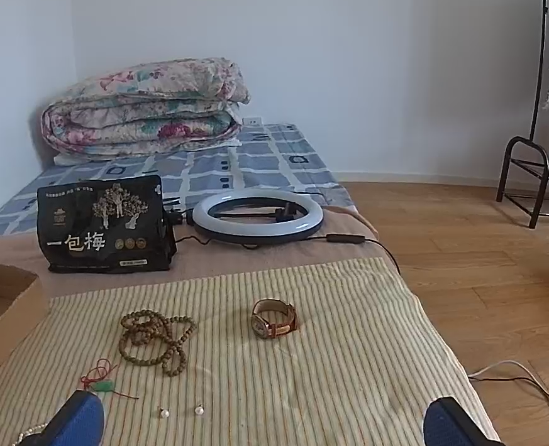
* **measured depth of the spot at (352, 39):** 1683 mm
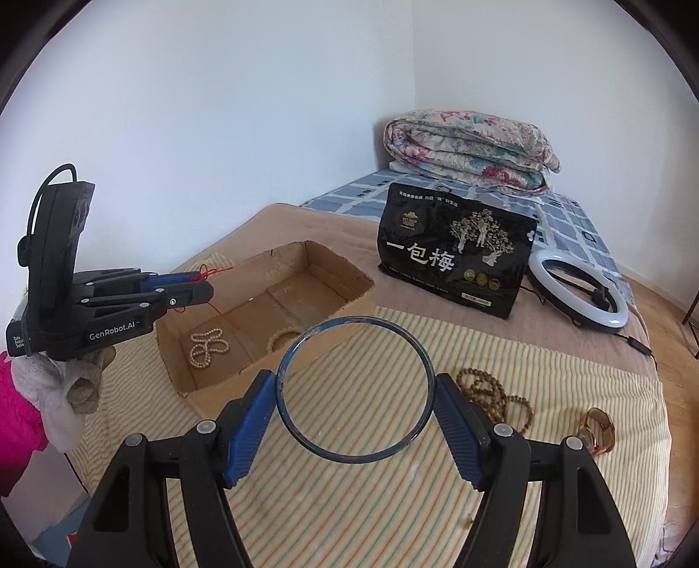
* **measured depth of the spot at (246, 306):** 389 mm
